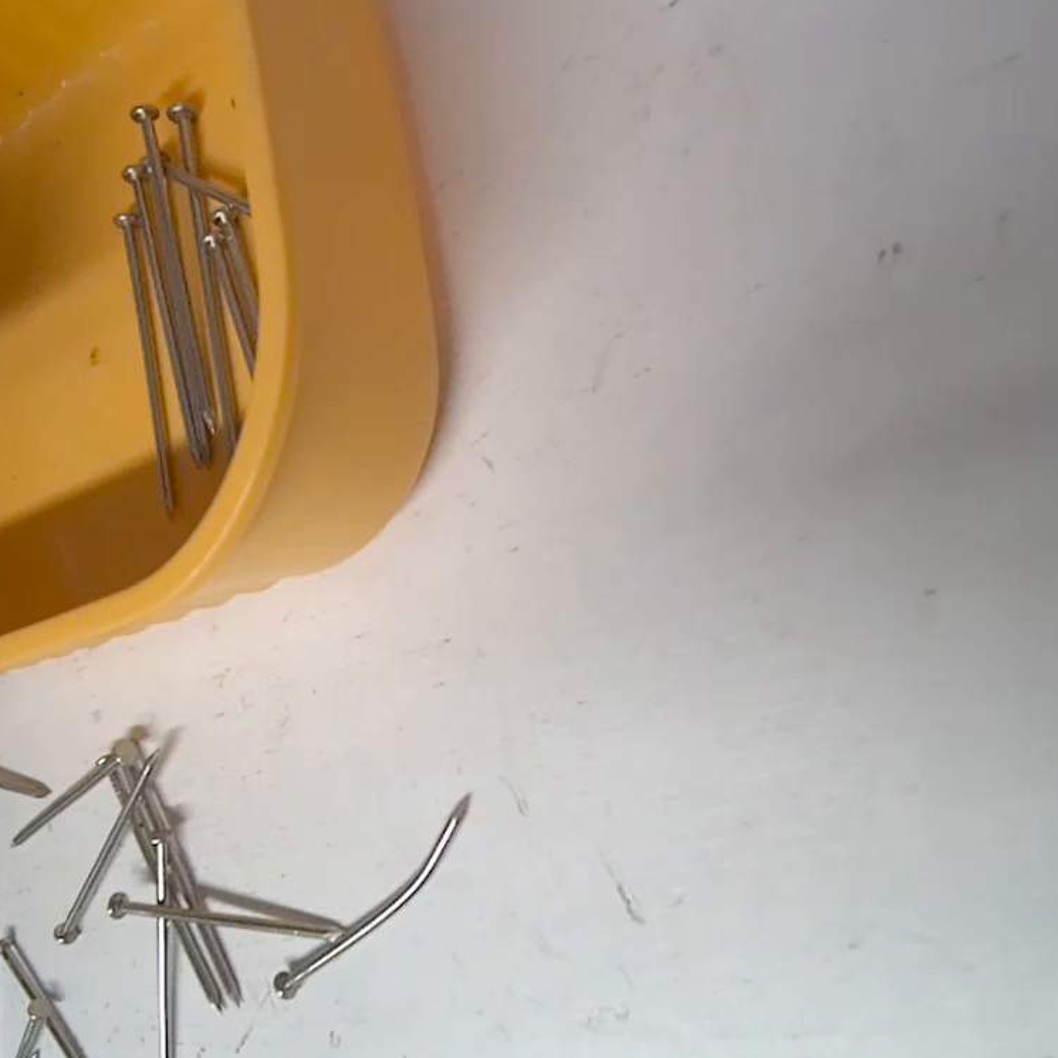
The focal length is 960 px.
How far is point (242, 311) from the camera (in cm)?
23.5
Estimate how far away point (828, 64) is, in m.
0.168
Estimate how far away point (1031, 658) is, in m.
0.157
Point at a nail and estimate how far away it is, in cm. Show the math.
Location: (131, 179)
Edge pixels: (126, 213), (169, 516)
Size in pixels = √((169 − 126)² + (516 − 213)²) = 306 px
Actual size ≈ 7.6 cm
Depth = focal length × actual size / size in pixels = 960 × 7.6 / 306 = 23.8 cm
